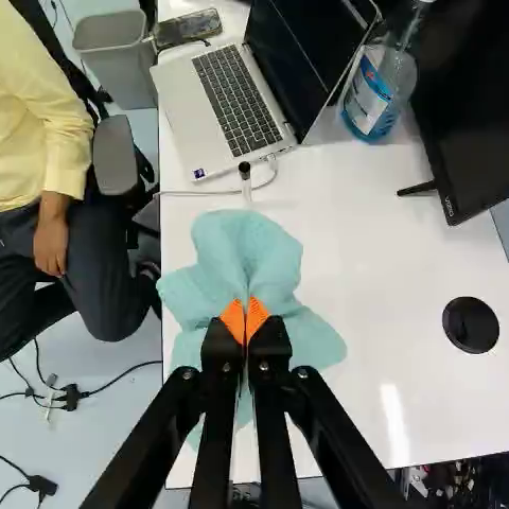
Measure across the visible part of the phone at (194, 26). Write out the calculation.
True span ≈ 15.8 cm
Edge pixels: (154, 37), (220, 20)
Span in pixels = √((220 − 154)² + (37 − 20)²) = 68 px
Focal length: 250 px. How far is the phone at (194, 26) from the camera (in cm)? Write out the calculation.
Depth = focal length × true span ÷ span in pixels = 250 × 15.8 ÷ 68 = 58.1 cm
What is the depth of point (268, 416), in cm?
10.3
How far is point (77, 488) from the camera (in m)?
1.061
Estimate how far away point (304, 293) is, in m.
0.431
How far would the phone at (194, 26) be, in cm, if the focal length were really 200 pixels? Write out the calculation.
Depth = focal length × true span ÷ span in pixels = 200 × 15.8 ÷ 68 = 46.5 cm
